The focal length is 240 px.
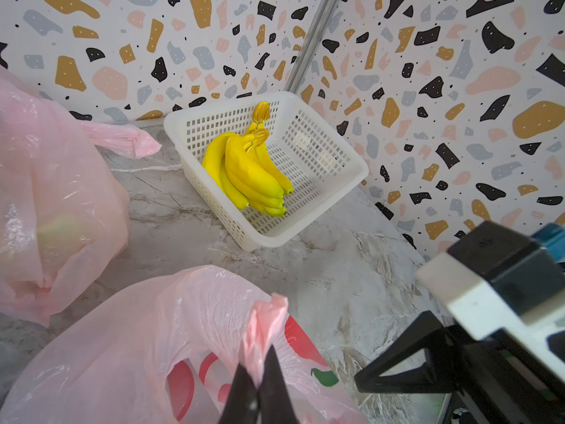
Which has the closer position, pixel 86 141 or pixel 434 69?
pixel 86 141

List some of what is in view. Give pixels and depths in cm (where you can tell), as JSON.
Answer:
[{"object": "bananas", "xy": [248, 172], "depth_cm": 37.5}, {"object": "plastic bag", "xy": [131, 348]}, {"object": "basket", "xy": [314, 142], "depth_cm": 57.2}]

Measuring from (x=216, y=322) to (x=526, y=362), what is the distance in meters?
0.20

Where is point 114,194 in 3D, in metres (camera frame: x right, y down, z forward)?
(-0.189, -0.019, 0.251)

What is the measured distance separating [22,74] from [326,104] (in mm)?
645

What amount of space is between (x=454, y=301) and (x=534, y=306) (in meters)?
0.03

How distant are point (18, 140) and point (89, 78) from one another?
259 mm

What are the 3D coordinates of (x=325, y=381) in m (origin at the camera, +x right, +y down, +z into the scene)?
(0.034, 0.128, 0.192)

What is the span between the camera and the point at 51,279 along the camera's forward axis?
208 mm

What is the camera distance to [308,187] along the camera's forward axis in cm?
56.7

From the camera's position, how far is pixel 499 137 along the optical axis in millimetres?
516

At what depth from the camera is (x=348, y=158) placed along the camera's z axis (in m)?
0.54

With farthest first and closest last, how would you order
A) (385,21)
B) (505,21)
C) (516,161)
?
(385,21) > (516,161) > (505,21)

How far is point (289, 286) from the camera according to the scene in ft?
1.35

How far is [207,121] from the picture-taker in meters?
0.42

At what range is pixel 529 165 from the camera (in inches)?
19.79

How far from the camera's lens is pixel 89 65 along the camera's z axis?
14.43 inches
